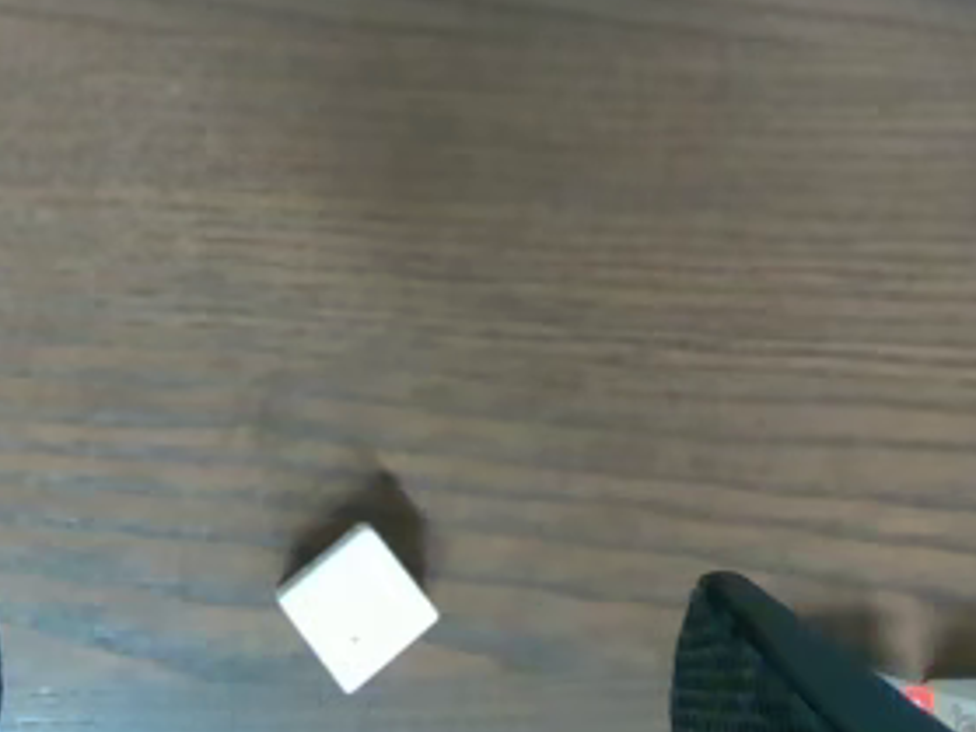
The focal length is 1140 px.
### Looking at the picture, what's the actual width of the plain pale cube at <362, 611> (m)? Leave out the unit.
0.030

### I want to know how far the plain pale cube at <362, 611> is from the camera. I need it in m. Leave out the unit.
0.291

